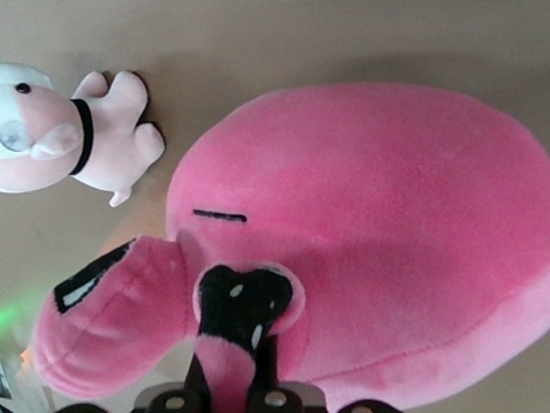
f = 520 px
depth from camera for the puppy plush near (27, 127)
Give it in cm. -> I'd estimate 41.6 cm.
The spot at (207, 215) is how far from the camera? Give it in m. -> Close to 0.211 m.
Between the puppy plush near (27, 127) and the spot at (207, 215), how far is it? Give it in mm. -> Estimated: 277 mm.
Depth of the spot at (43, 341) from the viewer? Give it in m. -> Roughly 0.179 m from the viewpoint.
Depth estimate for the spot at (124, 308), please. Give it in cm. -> The depth is 18.4 cm.
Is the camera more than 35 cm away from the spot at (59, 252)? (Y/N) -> Y.
